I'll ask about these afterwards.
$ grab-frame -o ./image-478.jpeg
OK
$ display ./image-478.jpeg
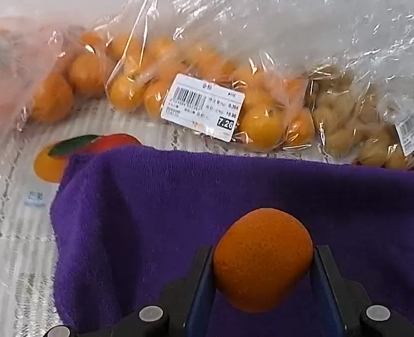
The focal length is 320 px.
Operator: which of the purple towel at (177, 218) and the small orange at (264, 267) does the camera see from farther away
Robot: purple towel
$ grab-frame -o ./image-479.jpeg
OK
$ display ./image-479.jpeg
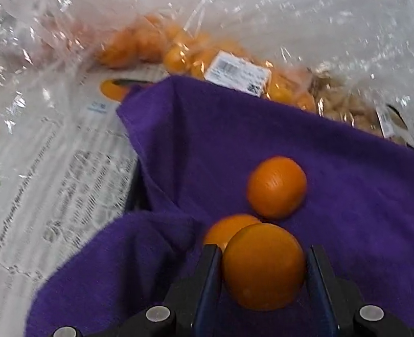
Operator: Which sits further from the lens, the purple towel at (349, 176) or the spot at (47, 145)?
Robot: purple towel at (349, 176)
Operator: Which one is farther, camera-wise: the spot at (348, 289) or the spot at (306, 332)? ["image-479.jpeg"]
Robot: spot at (306, 332)
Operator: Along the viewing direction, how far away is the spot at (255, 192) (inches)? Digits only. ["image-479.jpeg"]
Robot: 7
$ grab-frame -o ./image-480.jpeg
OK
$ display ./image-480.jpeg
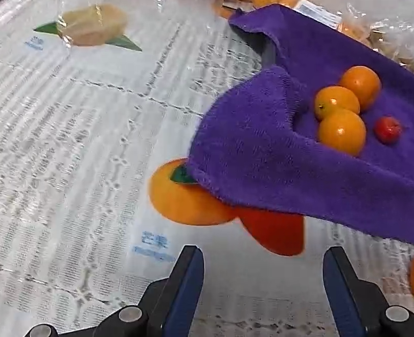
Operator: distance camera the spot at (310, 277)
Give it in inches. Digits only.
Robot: 6
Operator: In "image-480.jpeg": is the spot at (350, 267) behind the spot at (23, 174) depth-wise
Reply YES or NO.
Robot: NO.
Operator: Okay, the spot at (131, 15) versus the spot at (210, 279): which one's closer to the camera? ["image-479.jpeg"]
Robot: spot at (210, 279)
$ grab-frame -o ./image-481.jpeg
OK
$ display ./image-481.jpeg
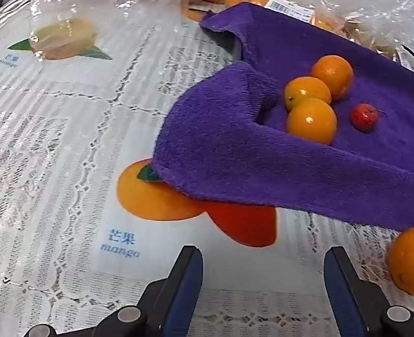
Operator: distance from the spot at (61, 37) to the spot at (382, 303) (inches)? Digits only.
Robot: 10
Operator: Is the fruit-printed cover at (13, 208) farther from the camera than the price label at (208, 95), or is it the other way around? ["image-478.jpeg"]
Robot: price label
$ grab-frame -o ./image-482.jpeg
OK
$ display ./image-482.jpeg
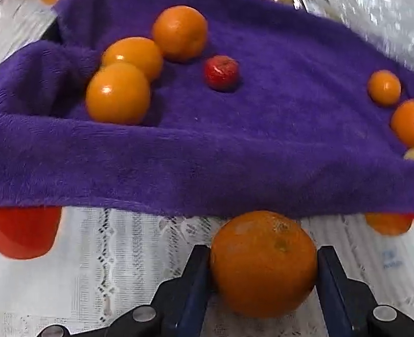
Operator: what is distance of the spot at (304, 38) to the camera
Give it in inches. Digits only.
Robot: 11
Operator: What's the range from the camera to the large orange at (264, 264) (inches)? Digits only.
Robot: 4
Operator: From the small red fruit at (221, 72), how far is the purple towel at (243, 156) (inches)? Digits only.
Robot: 3
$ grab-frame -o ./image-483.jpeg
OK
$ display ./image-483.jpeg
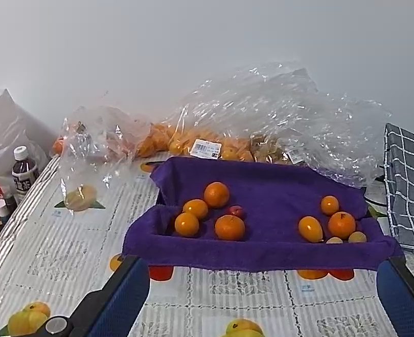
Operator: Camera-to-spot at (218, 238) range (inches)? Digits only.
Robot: 17
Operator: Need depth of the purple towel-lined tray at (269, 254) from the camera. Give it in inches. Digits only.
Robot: 15
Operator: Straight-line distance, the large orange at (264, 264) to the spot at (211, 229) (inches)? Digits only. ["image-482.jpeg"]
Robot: 2
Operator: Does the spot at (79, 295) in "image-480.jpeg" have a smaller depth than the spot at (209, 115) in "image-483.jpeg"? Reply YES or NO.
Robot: YES.
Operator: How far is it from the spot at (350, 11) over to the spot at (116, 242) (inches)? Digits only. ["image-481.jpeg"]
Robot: 16
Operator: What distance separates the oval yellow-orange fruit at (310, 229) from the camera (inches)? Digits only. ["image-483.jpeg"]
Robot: 17
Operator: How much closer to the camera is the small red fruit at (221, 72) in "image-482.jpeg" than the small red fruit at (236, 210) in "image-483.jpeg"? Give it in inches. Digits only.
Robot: 11
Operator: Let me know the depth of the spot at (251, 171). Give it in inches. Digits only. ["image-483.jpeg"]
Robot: 22
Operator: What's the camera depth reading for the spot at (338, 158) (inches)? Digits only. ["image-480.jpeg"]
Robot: 6
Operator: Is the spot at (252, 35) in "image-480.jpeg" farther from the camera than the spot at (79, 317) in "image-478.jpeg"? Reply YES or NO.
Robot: YES.
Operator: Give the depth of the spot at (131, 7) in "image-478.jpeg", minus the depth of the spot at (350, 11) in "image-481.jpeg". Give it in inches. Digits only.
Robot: -5
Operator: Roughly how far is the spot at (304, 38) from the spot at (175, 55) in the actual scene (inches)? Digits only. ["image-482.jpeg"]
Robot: 6
